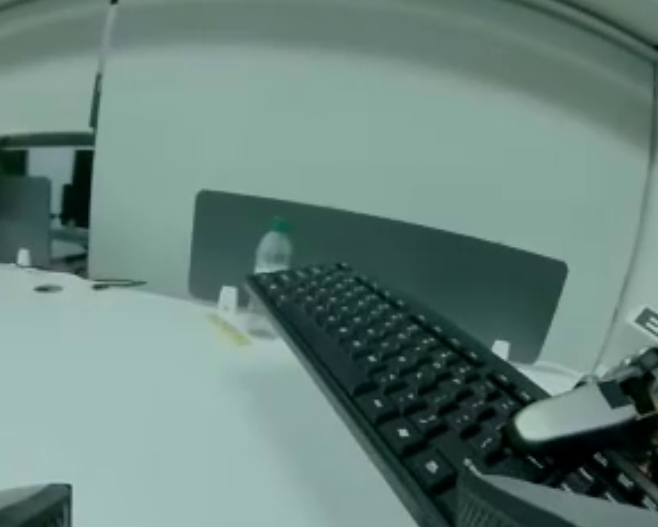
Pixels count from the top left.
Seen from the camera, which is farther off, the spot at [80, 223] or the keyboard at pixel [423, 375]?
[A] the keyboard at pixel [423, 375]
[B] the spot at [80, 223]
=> [B]
